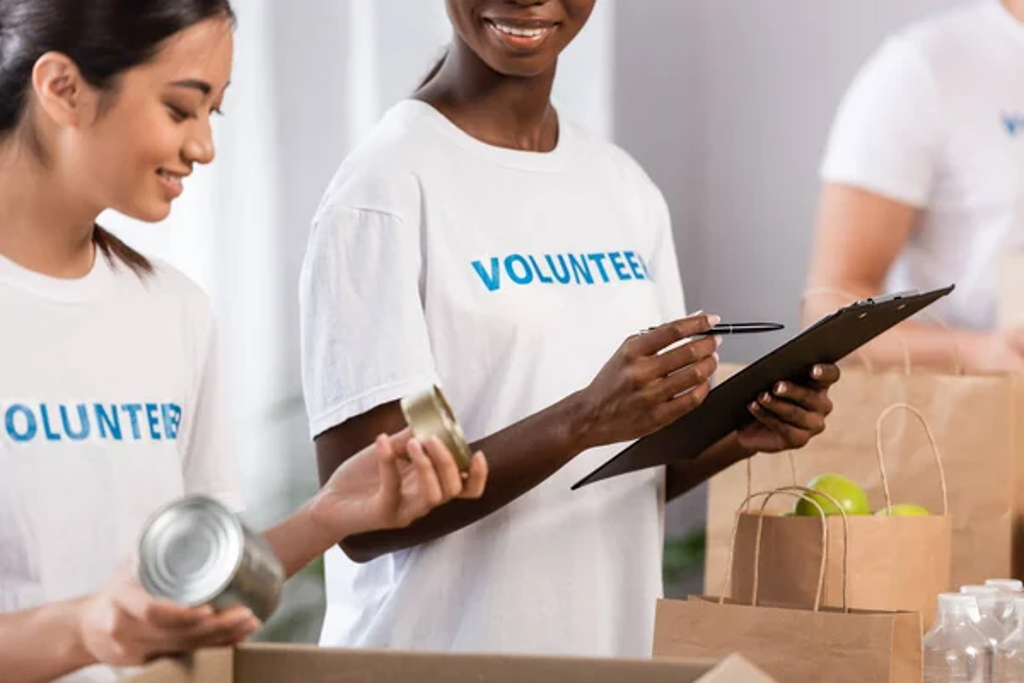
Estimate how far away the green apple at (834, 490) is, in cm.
279.0
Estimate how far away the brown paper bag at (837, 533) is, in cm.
269.3
